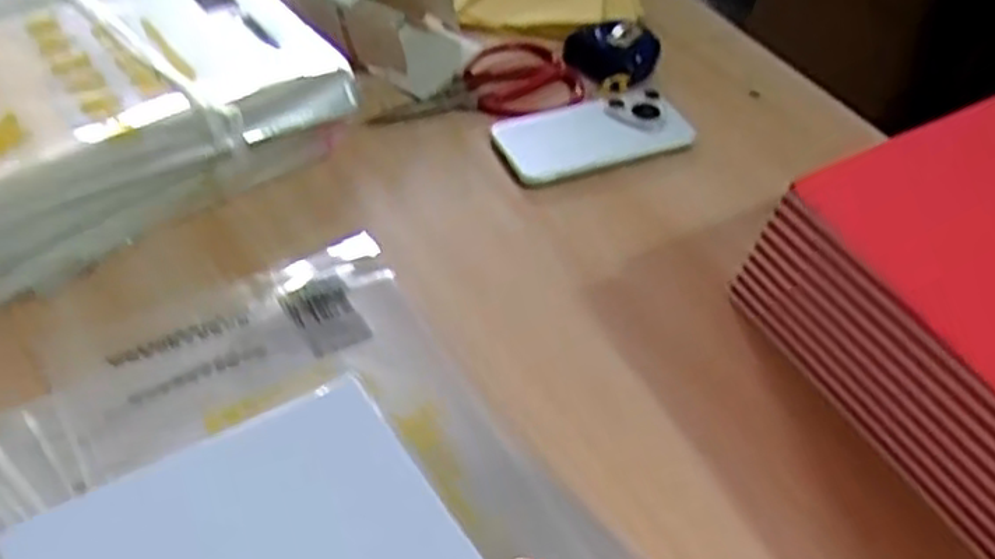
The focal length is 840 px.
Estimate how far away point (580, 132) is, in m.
0.69
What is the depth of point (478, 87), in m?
0.70
